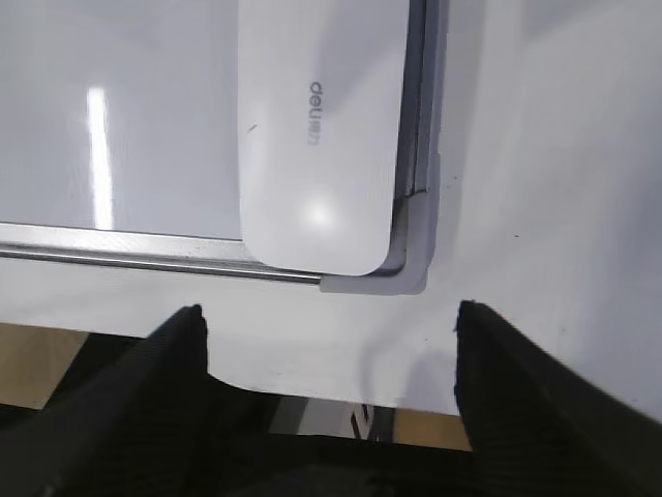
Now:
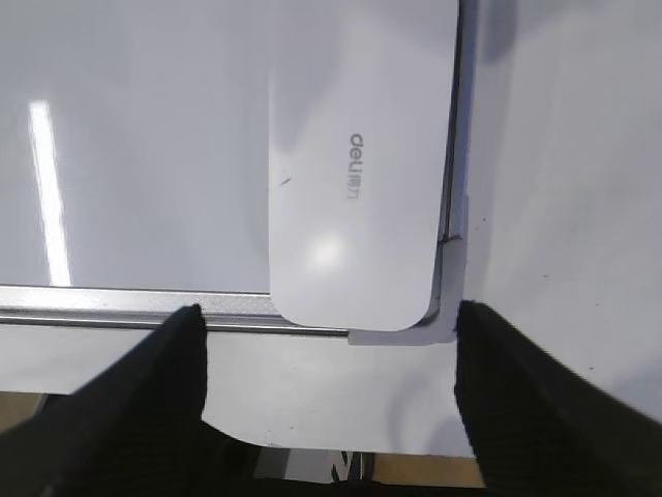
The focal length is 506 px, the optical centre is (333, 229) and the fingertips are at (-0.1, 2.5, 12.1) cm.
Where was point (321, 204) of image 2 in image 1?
[284, 150]
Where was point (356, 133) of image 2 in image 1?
[315, 81]
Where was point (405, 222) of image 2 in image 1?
[363, 167]
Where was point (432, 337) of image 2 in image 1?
[398, 287]
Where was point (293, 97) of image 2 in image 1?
[257, 47]
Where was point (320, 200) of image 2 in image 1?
[283, 146]
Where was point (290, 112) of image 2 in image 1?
[254, 61]
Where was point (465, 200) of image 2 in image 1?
[436, 158]
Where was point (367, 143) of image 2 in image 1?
[326, 90]
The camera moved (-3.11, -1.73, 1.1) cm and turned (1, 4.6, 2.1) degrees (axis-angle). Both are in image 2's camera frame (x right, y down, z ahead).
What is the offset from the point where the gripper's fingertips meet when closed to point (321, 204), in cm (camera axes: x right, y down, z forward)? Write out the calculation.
Match in image 1: (284, 150)
Lens distortion: small
Corrected for the turn = (284, 150) rotated by (-1, -4.6, -2.1) degrees = (240, 161)
Parallax in x = 240 - 321 = -81 px
Pixels from centre = 240 - 333 = -93 px
Depth = (focal length * move right - pixels from centre * move ahead) / parallax = (506 * (-3.11) - (-93) * 1.1) / (-81) = (-1573.66 - (-102.3)) / (-81) = -1471.36 / (-81) = 18.2 cm
Right of the camera = (x - centre x) * depth / focal length = (321 - 333) * 18.2 / 506 = -0.4 cm
Down from the camera = (y - centre y) * depth / focal length = (204 - 229) * 18.2 / 506 = -0.9 cm
From the fingertips = (right, down, depth) - fingertips = (-0.4, -0.9, 18.2) - (-0.1, 2.5, 12.1) = (-0.3, -3.4, 6.1) cm
Would the fingertips close on that exact spot? no
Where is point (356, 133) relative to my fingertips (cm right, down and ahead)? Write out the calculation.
Match in image 1: (315, 81)
Lens distortion: small
Corrected for the turn = (315, 81) rotated by (-1, -4.6, -2.1) degrees = (269, 91)
Parallax in x = 269 - 356 = -87 px
Pixels from centre = 269 - 333 = -64 px
Depth = (focal length * move right - pixels from centre * move ahead) / parallax = (506 * (-3.11) - (-64) * 1.1) / (-87) = (-1573.66 - (-70.4)) / (-87) = -1503.26 / (-87) = 17.3 cm
Right of the camera = (x - centre x) * depth / focal length = (356 - 333) * 17.3 / 506 = 0.8 cm
Down from the camera = (y - centre y) * depth / focal length = (133 - 229) * 17.3 / 506 = -3.3 cm
From the fingertips = (right, down, depth) - fingertips = (0.8, -3.3, 17.3) - (-0.1, 2.5, 12.1) = (0.9, -5.8, 5.2) cm
Would the fingertips close on that exact spot? no
